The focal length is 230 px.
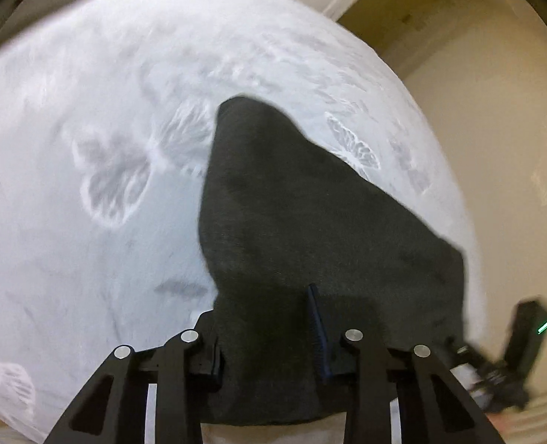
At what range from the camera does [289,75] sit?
0.277 metres

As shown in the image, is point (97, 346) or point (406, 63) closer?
point (97, 346)

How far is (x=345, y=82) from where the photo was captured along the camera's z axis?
382 millimetres

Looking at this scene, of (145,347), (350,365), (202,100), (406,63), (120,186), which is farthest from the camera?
(406,63)

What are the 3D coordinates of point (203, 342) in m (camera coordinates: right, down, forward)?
(-0.026, 0.044, 0.074)

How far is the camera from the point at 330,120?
0.267 m

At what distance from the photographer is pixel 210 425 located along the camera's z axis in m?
0.086

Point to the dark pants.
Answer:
(310, 227)

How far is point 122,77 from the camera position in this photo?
0.484 feet

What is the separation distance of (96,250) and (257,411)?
0.384ft

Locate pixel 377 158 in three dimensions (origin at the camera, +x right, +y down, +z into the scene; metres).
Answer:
(0.144, -0.090, 0.289)

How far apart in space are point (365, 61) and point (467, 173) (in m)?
1.487

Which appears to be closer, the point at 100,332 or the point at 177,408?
the point at 177,408

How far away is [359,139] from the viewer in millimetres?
286

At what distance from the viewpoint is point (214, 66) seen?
21.0cm

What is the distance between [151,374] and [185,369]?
0.053ft

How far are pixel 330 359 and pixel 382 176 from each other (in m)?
0.264

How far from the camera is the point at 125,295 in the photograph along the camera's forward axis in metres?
0.097
